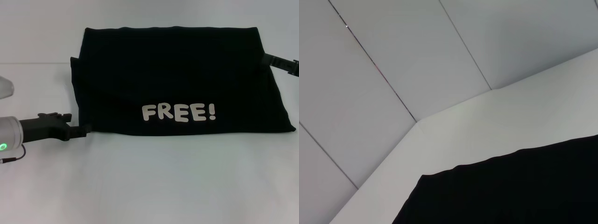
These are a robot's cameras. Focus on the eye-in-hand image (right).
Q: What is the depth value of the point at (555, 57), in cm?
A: 84.8 centimeters
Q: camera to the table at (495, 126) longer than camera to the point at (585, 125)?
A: Yes
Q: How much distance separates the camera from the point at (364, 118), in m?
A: 1.039 meters
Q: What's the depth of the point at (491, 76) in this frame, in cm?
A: 96.3 centimeters
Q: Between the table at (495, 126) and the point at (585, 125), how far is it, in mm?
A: 252 millimeters
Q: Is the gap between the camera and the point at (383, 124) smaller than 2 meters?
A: Yes
